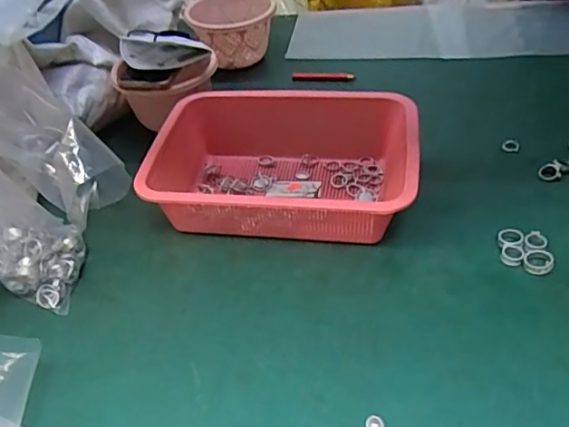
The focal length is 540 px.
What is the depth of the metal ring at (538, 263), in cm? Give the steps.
Endpoints: (522, 263), (554, 263)
Actual size ≈ 3.3 cm
Apparent size = 554 - 522 = 32 px
Distance from the camera = focal length * actual size / apparent size = 540 * 3.3 / 32 = 55.7 cm
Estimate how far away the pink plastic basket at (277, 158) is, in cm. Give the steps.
Endpoints: (139, 166), (420, 175)
Actual size ≈ 33.7 cm
Apparent size = sqrt((420 - 139)^2 + (175 - 166)^2) = 281 px
Distance from the camera = focal length * actual size / apparent size = 540 * 33.7 / 281 = 64.8 cm
